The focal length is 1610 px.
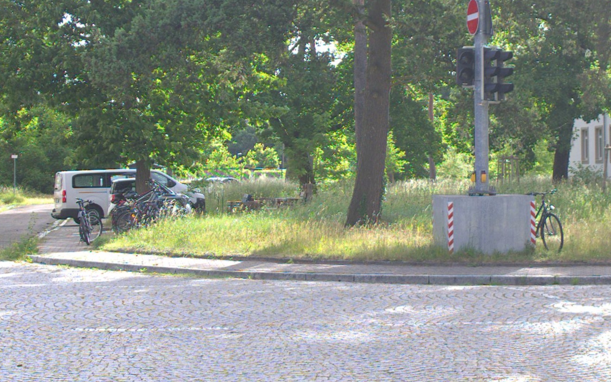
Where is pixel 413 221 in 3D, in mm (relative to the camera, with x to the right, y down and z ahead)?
(2244, 645, 33521)

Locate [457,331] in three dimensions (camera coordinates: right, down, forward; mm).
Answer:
(1471, 1346, 15567)

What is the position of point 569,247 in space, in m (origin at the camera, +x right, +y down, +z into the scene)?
(4.49, 0.95, 27.40)

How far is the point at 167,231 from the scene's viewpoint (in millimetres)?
32643

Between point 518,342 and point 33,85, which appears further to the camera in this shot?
point 33,85

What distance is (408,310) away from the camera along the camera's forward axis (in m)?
17.9

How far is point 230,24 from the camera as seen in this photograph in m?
28.4

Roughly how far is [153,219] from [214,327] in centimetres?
2285

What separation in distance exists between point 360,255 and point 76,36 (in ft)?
60.8

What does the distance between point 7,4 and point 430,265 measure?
22964mm

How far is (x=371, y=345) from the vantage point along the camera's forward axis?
1433 centimetres

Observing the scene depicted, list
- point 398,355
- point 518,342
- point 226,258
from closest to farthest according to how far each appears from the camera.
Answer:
point 398,355 < point 518,342 < point 226,258

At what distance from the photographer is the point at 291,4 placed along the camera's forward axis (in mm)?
29038

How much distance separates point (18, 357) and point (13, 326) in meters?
2.85

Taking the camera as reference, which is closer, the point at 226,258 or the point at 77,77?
the point at 226,258

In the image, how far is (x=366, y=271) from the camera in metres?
25.2

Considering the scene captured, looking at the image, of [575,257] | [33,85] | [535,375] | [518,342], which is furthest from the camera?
[33,85]

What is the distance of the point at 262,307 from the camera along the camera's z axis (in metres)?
18.1

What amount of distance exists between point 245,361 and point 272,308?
16.4 ft

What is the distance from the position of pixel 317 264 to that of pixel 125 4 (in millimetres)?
18999

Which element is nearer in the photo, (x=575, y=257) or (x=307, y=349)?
(x=307, y=349)

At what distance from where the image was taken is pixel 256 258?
90.7 feet

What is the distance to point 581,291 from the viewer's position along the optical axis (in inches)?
821
